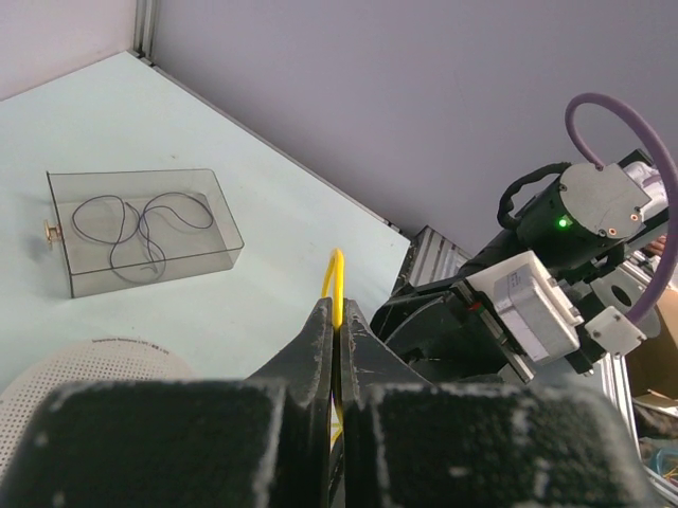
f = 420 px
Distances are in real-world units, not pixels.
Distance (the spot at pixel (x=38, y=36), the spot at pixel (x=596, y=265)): 33 inches.
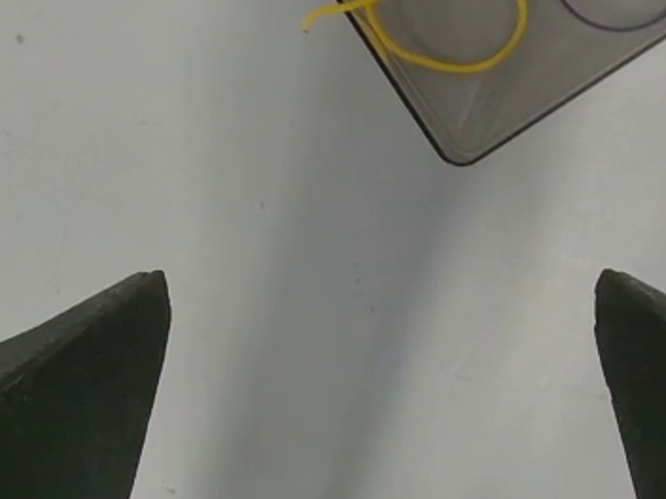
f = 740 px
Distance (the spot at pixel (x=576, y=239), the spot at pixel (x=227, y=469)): 8 inches.
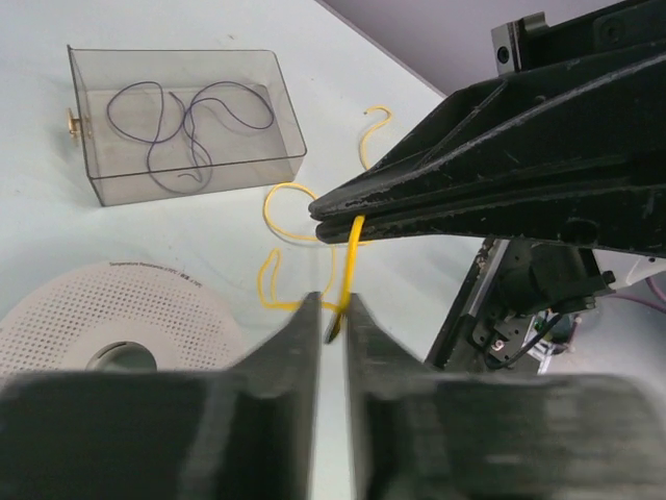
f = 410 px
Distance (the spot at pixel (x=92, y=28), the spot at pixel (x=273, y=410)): 25 inches.
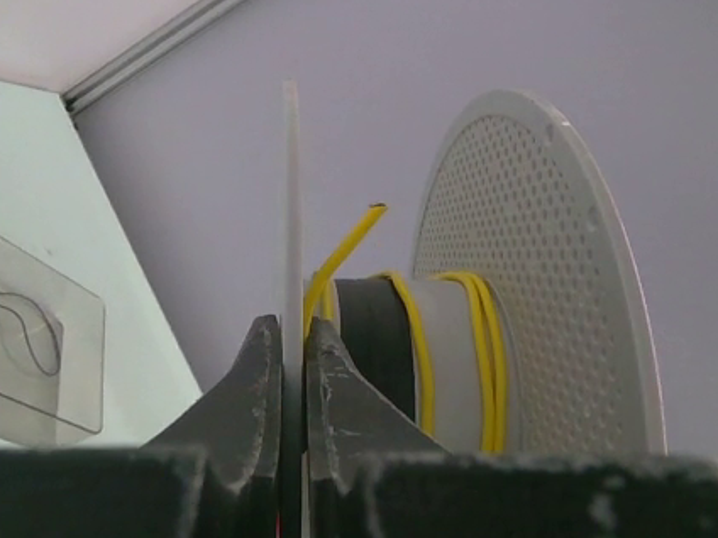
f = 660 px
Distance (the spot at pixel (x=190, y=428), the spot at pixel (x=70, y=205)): 32 inches.
